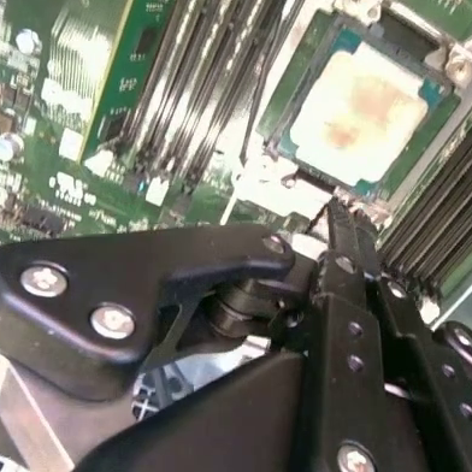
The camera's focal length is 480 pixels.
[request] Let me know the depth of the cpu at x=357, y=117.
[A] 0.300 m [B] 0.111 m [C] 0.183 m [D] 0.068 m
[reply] C
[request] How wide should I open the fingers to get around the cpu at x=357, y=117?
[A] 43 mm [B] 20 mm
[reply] A
